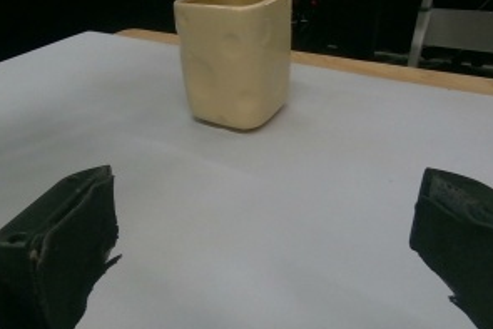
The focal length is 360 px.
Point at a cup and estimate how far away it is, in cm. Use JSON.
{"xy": [234, 59], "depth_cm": 29.1}
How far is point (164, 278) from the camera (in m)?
0.21
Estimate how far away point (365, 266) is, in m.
0.21
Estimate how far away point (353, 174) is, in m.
0.28
